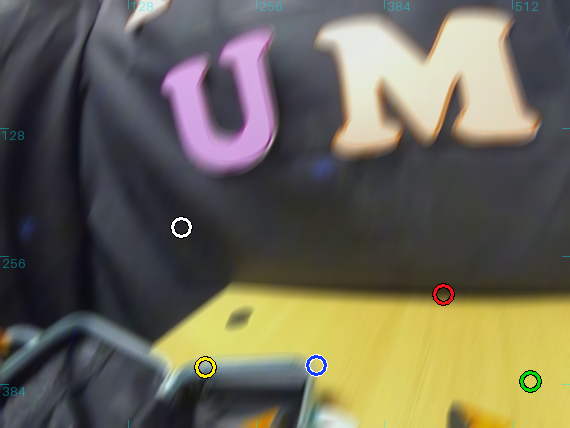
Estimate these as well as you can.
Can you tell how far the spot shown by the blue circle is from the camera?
0.513 m
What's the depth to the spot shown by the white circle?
0.880 m
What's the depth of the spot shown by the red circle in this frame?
0.635 m
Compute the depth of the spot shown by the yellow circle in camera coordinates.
0.456 m
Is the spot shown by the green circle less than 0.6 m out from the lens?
yes
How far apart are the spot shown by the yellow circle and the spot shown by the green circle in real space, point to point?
0.489 m
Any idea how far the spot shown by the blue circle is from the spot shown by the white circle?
0.550 m
